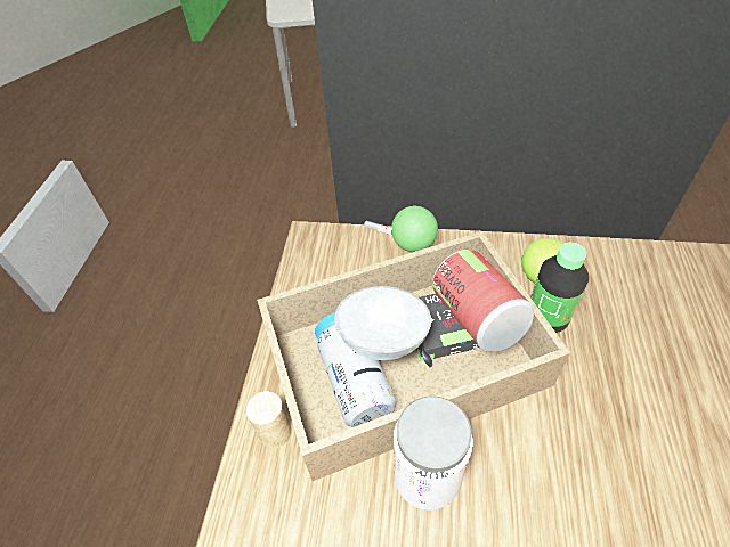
**Question:** Estimate how far from the lens the can near x=483, y=300 is. Say it as you would aloud.
**Answer:** fifty-five centimetres

**Question:** Quick one: the jar near x=431, y=451 or the bottle near x=561, y=285, which is farther out from the camera?
**Answer:** the bottle

**Question:** Who's closer to the camera, the spot at pixel x=335, y=291 or the spot at pixel x=63, y=195?
**Answer:** the spot at pixel x=335, y=291

